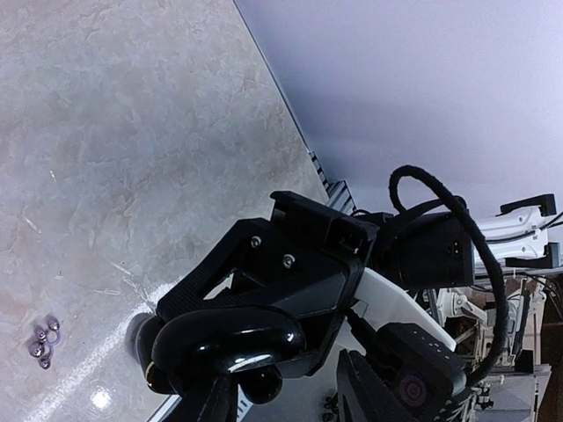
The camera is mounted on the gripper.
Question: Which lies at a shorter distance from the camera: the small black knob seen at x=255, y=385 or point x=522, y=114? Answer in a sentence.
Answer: That would be the small black knob seen at x=255, y=385.

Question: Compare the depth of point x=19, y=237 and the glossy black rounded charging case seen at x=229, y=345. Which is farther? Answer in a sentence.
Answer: Point x=19, y=237, it's more distant.

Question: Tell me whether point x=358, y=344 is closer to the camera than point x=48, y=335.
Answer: yes

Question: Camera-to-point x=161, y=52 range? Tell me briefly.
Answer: Depth: 381 millimeters.

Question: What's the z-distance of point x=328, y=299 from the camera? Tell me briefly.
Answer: 134 millimeters.

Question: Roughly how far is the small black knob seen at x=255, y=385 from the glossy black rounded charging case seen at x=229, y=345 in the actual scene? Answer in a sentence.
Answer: The distance is about 24 millimeters.

